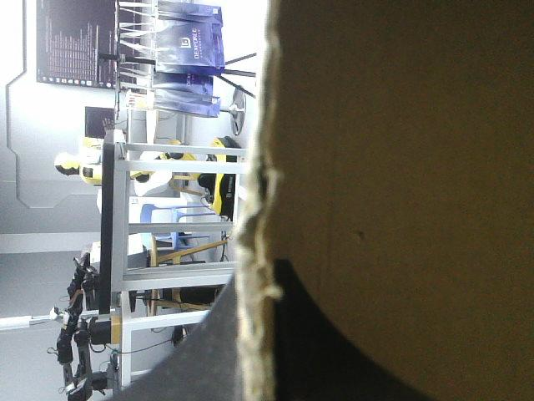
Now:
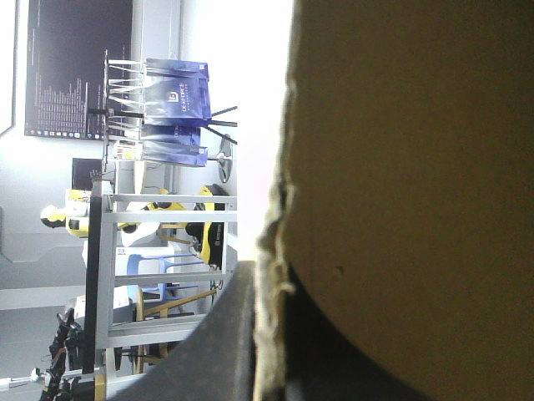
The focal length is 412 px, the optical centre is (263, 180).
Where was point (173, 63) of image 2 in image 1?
[186, 7]
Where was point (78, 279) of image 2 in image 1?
[92, 226]
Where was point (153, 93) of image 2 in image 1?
[165, 38]
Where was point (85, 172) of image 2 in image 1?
[98, 121]
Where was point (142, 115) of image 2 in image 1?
[154, 62]
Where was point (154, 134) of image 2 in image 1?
[166, 82]
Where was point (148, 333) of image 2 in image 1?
[162, 278]
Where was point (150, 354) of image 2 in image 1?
[163, 298]
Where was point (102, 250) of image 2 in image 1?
[115, 197]
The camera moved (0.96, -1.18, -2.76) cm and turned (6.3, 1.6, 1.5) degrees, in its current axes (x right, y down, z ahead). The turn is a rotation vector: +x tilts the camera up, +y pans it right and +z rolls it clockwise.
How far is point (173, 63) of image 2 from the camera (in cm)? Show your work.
In image 1: (186, 7)
Lens distortion: small
Corrected for the turn = (186, 7) rotated by (-6.3, -1.6, -1.5) degrees = (173, 59)
Disparity in y = 59 − 63 = -4 px, too small to triangulate
Depth by eye ≈ 261.5 cm
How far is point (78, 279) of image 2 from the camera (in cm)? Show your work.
In image 1: (92, 226)
Lens distortion: small
Corrected for the turn = (92, 226) rotated by (-6.3, -1.6, -1.5) degrees = (77, 278)
Disparity in x = 77 − 78 = -1 px, too small to triangulate
Depth by eye ≈ 563.4 cm
